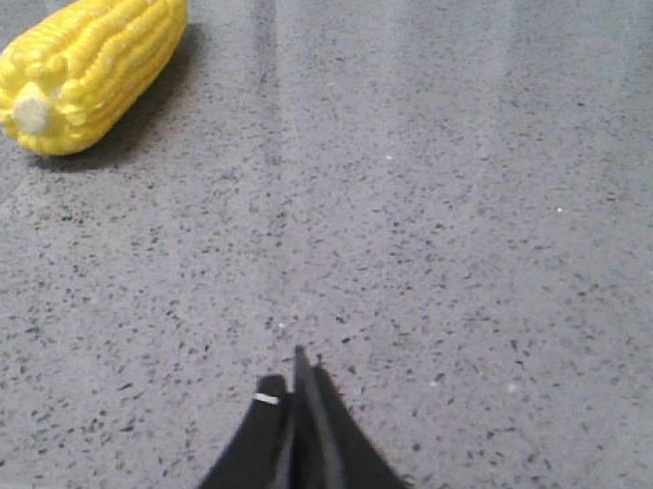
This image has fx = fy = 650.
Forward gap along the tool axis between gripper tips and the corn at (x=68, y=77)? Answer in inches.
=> 6.3
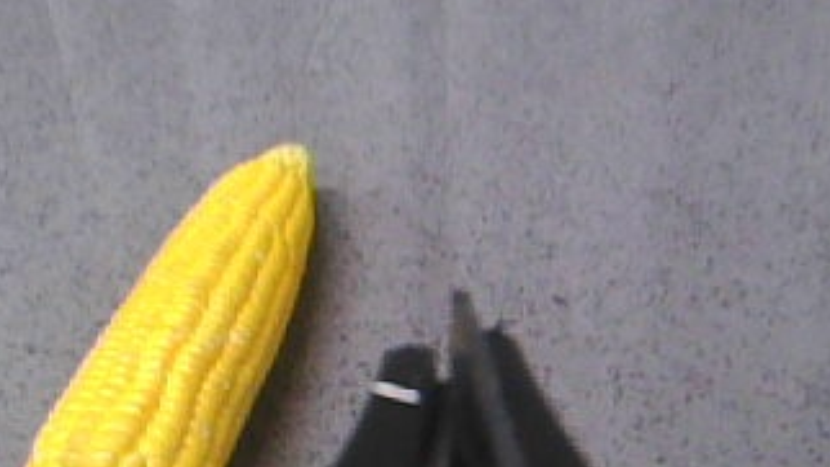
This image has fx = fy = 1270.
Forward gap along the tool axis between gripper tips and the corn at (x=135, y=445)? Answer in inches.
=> 6.7
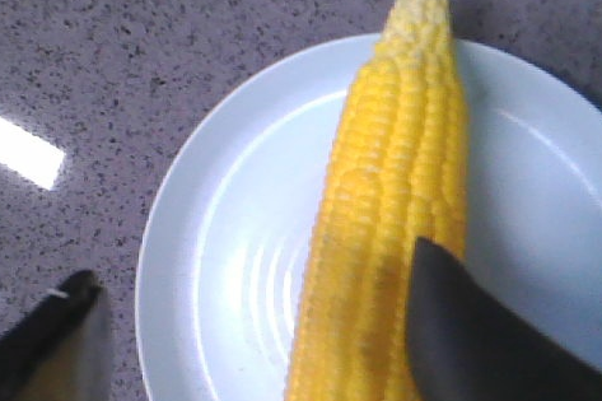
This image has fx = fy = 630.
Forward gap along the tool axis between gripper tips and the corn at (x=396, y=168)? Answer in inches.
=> 2.8
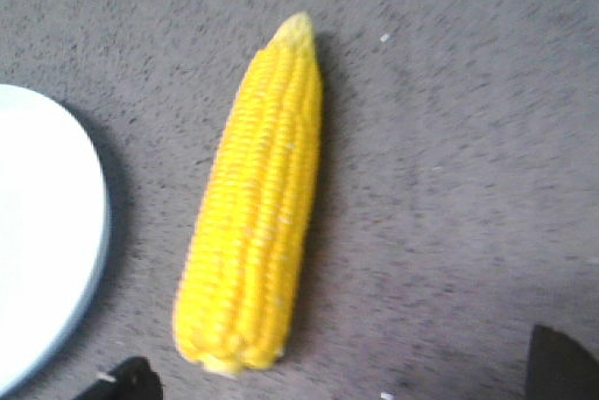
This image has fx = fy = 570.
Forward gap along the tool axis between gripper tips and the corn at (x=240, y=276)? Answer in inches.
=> 4.4
